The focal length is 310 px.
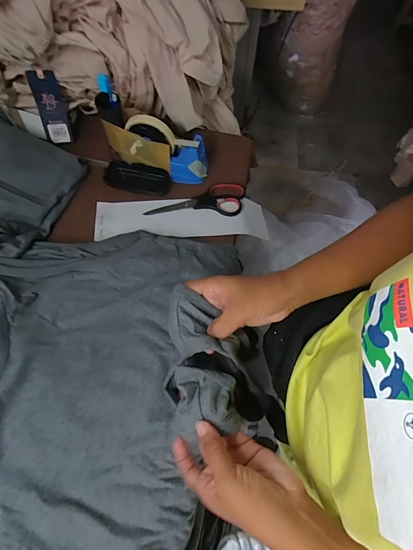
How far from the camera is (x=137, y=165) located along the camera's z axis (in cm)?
56.7

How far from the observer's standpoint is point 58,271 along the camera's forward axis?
18.74 inches

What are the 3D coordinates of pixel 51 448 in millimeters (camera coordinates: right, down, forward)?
(-196, 219, 385)

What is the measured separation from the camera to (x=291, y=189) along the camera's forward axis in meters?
1.538

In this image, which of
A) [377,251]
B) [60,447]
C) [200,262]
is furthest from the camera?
[200,262]

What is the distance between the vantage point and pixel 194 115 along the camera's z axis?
0.581 meters

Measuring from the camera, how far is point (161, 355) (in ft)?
1.428

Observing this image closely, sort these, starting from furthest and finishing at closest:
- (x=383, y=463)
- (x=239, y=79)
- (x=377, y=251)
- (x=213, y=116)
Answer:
(x=239, y=79) → (x=213, y=116) → (x=377, y=251) → (x=383, y=463)

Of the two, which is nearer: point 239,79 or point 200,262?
point 200,262

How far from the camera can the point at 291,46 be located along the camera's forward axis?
1.365 meters

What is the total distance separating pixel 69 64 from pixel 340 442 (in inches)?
25.40

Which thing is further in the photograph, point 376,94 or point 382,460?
point 376,94

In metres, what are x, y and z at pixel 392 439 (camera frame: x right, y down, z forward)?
(0.110, 0.098, 0.182)

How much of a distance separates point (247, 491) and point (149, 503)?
182 mm

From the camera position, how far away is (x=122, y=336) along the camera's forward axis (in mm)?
453

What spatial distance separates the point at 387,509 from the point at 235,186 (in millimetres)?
489

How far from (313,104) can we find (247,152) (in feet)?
4.310

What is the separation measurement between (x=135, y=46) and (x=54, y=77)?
0.524 ft

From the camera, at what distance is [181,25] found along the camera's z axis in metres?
0.485

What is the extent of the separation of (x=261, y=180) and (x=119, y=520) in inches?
57.80

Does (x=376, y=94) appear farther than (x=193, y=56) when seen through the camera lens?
Yes

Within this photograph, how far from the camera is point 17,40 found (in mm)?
450

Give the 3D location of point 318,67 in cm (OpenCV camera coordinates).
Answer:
(54.3, -100.4, 147.8)
